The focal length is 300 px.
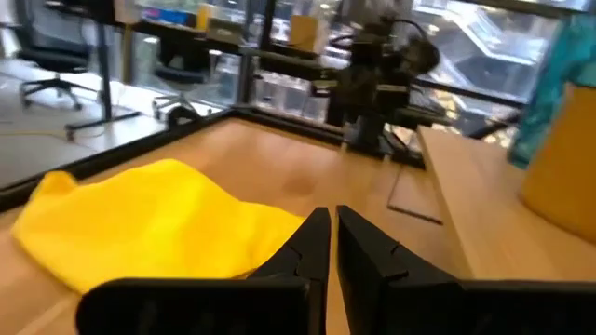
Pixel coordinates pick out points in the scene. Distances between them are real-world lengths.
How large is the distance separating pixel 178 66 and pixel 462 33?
117.68 inches

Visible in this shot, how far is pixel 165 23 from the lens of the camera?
217.7 cm

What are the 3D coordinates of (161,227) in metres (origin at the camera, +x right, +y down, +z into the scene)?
(-0.154, 0.064, 0.333)

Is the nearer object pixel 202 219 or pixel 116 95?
pixel 202 219

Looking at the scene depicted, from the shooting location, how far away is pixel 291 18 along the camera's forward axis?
1311 millimetres

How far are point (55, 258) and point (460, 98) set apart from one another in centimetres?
347.8

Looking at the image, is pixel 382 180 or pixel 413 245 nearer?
pixel 413 245

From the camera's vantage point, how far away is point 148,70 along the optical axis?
3646 millimetres

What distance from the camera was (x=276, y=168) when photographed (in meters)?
0.569

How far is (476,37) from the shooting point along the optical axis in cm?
284.3

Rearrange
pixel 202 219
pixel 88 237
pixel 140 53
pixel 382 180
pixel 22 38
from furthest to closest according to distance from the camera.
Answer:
1. pixel 140 53
2. pixel 22 38
3. pixel 382 180
4. pixel 202 219
5. pixel 88 237

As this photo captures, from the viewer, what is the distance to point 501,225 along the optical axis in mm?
223

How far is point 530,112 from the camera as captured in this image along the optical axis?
34.4cm

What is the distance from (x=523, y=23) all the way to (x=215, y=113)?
320.3 cm

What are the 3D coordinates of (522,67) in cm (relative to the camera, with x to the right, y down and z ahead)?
(211.0, -97.3, 282.7)

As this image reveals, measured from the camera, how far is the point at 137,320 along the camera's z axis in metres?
0.036

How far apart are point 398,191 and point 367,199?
9.5 cm

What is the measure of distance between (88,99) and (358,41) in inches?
151.13

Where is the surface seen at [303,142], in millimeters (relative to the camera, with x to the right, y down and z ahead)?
(6, -66, 736)

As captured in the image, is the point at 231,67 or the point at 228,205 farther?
the point at 231,67

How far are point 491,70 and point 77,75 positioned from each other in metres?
4.390

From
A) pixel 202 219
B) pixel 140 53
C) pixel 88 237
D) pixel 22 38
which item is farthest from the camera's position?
pixel 140 53

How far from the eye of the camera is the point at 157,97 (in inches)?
144.05
